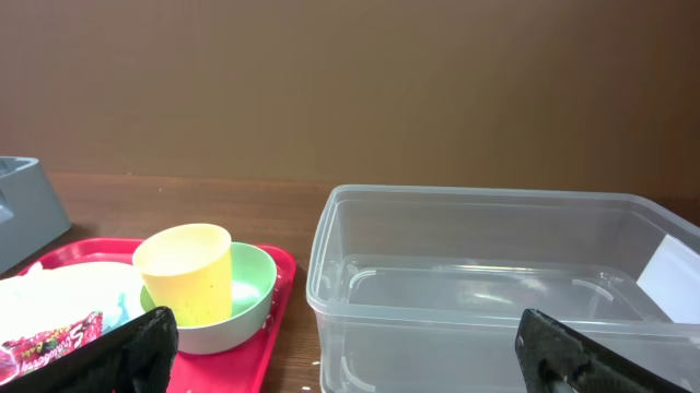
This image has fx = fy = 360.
- Is the light-green bowl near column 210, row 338 less than 90 mm from the gripper's fingertips? Yes or no?
- no
- which way to nudge the arm for the red wrapper, left or right
- left
- Please estimate how far the red wrapper lies ahead of the gripper tips along its pointing axis.
- 123 mm
- In the wrist camera, up or down from the end effector centerline, how far is the red wrapper?
- 154 mm down
